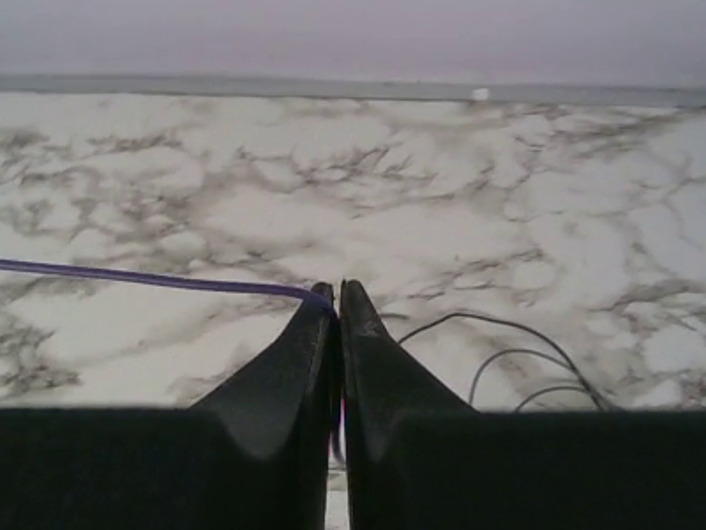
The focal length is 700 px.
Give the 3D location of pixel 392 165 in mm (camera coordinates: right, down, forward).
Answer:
(38, -97, 667)

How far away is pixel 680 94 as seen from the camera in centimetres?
70.4

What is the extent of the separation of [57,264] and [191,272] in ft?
0.412

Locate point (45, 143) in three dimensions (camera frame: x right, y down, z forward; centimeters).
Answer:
(-31.8, -12.5, 70.3)

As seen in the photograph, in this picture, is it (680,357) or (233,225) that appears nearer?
(680,357)

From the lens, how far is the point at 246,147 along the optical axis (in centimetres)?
68.7

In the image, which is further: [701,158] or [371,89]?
[371,89]

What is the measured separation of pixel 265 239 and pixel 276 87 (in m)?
0.193

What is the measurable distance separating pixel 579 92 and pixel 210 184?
38.9cm

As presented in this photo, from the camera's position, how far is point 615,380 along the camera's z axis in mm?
553

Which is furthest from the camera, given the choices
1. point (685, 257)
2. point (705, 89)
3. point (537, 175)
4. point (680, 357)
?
point (705, 89)

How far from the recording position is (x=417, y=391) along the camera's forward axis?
0.295 ft

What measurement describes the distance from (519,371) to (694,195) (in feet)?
0.806

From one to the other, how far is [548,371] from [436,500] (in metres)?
0.554

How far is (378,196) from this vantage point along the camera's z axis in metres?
0.650

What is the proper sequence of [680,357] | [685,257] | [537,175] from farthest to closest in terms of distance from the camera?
1. [537,175]
2. [685,257]
3. [680,357]

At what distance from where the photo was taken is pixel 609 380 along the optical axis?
0.554 metres

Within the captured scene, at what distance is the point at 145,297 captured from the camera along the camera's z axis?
24.04 inches

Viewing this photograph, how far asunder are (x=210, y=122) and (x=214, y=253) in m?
0.157

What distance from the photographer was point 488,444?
0.033m

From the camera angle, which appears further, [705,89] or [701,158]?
[705,89]

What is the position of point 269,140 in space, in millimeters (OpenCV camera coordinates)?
(-84, -126, 690)

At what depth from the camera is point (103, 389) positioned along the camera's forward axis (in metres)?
0.571
